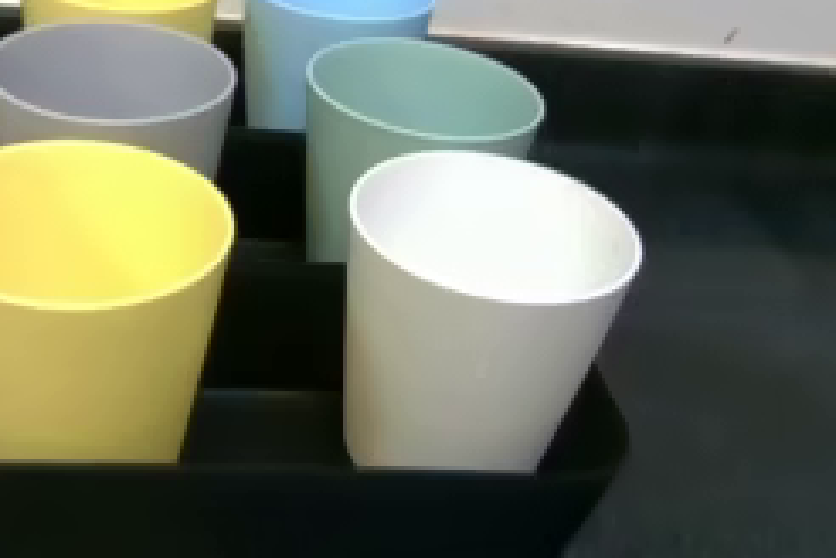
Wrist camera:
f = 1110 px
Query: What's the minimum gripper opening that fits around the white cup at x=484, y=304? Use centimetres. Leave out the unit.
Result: 6.4
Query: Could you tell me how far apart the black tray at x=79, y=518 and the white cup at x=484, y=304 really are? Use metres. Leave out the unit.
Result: 0.107
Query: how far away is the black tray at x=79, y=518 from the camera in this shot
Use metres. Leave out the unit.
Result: 0.261
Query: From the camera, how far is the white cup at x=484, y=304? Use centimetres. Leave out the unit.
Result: 24.8
